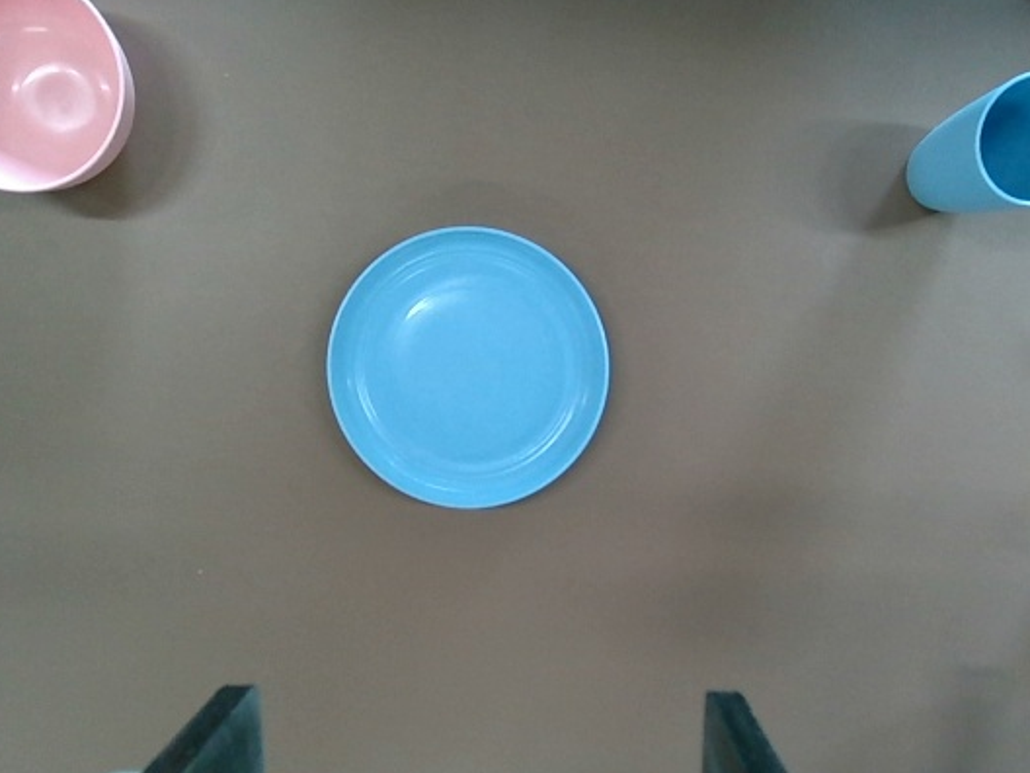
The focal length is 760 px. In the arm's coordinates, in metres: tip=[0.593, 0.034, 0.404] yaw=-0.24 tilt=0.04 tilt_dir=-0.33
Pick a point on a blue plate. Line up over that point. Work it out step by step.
Blue plate: at (471, 367)
Spot straight below the gripper: (498, 451)
Error right in the image: about -0.019 m
Error up in the image: about 0.061 m
Image right, in the arm's axes = (cos(yaw), sin(yaw)) = (cos(-0.24), sin(-0.24)) = (0.971, -0.238)
Image up, in the arm's axes = (-sin(yaw), cos(yaw)) = (0.238, 0.971)
Move = error right * image right + error up * image up = -0.019 * (0.971, -0.238) + 0.061 * (0.238, 0.971) = (-0.004, 0.064) m
New position = tip + move = (0.593, 0.034) + (-0.004, 0.064) = (0.589, 0.098) m
Length of the move = sqrt((-0.004)^2 + 0.064^2) = 0.064 m
Lined up before moving (within 0.02 m)? 0.064 >= 0.02, so no
